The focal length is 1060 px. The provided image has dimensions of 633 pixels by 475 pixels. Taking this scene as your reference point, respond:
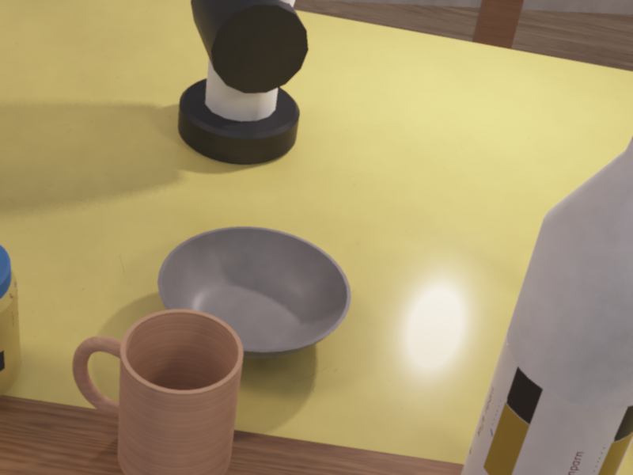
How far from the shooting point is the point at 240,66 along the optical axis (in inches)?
36.88

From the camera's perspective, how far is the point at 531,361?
0.579m

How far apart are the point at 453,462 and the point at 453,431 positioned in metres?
0.030

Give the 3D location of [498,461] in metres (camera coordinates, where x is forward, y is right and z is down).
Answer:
(0.626, 0.107, 0.132)

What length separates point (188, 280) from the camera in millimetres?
829

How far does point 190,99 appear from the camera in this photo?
101.0 centimetres

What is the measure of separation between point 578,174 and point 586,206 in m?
0.540

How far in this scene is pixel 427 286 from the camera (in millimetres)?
887

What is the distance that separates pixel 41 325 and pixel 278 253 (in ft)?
0.637

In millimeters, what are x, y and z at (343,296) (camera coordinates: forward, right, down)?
(812, 21, 45)

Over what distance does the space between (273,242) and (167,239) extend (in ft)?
0.312

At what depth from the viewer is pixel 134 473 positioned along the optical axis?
677 millimetres

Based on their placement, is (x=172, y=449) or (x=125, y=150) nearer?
(x=172, y=449)

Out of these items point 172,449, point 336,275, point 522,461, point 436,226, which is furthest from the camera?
point 436,226

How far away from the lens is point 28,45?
3.683 ft

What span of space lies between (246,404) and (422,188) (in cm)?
33.6

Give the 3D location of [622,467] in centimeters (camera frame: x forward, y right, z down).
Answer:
(75.3, 21.7, 16.3)

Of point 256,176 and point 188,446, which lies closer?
point 188,446

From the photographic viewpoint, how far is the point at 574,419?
57.9 centimetres

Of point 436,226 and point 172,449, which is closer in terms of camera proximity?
point 172,449

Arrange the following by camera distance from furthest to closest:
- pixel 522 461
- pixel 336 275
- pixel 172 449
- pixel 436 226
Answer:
1. pixel 436 226
2. pixel 336 275
3. pixel 172 449
4. pixel 522 461

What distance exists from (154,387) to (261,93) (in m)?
0.403

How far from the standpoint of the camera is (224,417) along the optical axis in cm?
65.7
